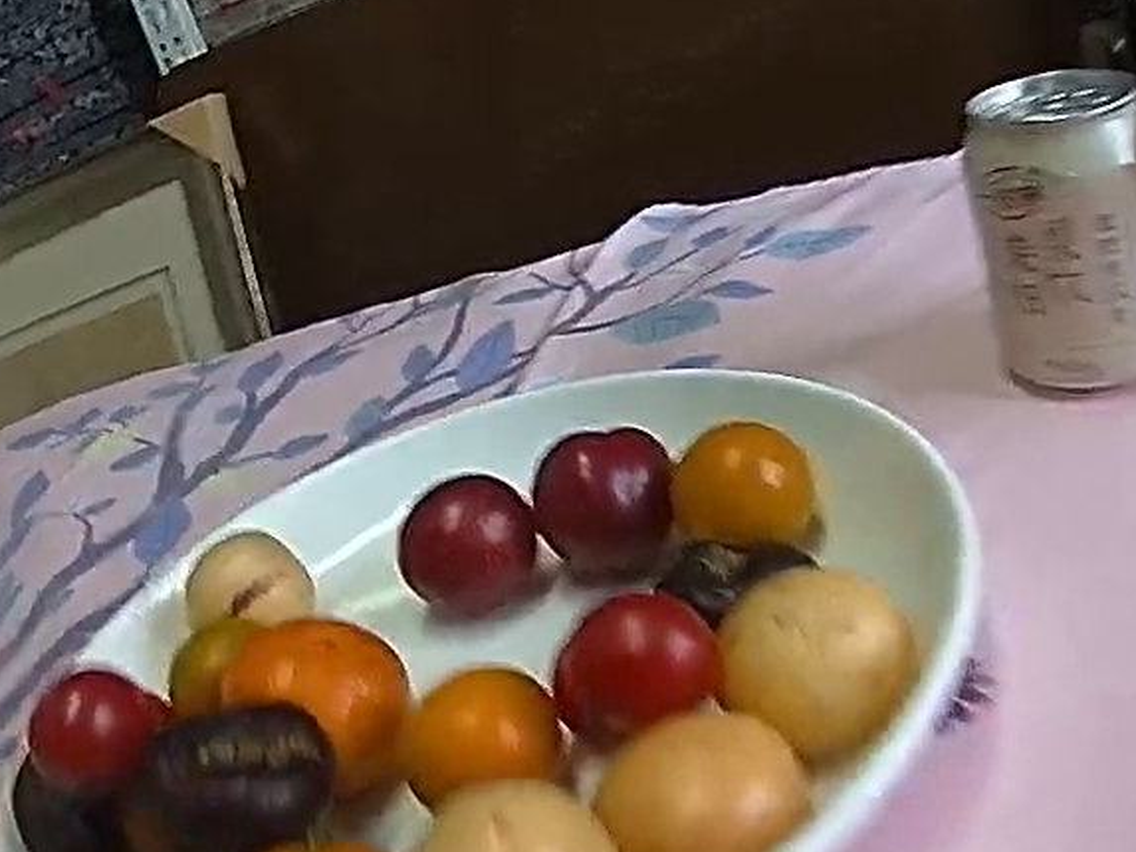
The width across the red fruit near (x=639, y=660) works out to 3.5 centimetres.
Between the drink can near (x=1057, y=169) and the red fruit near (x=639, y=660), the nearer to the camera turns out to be the red fruit.
